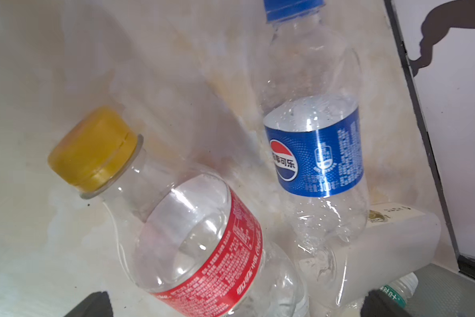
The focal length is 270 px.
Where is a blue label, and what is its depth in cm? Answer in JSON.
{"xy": [316, 158], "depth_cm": 15.0}
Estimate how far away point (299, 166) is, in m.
0.157
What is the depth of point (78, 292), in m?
0.145
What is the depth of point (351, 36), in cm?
22.3
